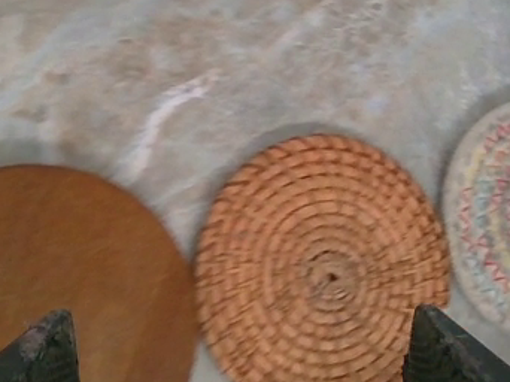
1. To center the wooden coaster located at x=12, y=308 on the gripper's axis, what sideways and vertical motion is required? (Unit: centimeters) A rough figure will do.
7 centimeters to the left, 6 centimeters down
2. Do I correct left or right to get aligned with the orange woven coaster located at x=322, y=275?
right
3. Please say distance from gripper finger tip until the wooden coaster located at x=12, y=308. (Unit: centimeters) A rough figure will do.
12 centimeters
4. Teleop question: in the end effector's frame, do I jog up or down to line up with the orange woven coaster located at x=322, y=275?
down
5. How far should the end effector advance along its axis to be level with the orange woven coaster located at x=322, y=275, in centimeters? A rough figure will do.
10 centimeters
